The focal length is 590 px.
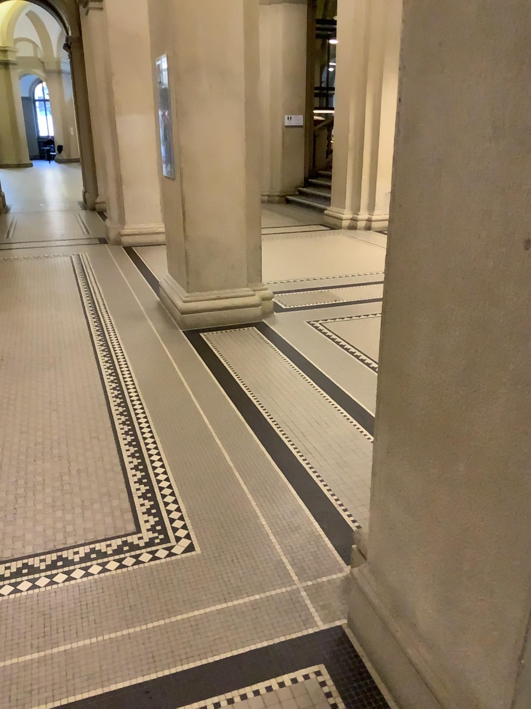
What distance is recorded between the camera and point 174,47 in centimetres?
430

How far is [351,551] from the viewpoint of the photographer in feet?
7.12

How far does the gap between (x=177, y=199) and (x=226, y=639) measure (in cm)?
357

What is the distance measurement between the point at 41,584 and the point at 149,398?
5.15ft

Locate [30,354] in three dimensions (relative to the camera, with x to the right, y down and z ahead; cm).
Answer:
(-170, 6, 426)

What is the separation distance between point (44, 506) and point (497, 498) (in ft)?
6.64

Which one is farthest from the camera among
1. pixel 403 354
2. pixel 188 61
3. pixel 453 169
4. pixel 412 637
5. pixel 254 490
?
pixel 188 61

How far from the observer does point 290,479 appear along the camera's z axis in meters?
2.78

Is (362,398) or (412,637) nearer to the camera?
(412,637)

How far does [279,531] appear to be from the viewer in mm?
2410

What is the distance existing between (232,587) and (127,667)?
18.1 inches

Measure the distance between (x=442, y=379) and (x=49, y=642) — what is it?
1513 mm

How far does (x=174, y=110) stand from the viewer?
14.6ft

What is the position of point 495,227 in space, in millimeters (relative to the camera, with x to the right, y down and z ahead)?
(438, -227, 1115)

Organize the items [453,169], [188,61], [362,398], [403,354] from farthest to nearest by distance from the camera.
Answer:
[188,61], [362,398], [403,354], [453,169]

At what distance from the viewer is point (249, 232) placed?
4973 millimetres

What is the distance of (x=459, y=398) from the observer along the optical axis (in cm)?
128

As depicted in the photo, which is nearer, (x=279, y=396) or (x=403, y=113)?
(x=403, y=113)

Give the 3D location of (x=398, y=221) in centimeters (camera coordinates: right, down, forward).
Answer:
(33, -31, 144)

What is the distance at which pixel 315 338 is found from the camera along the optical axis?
14.9 feet

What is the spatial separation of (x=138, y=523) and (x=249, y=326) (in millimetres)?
2540

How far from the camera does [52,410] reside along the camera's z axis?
11.3ft
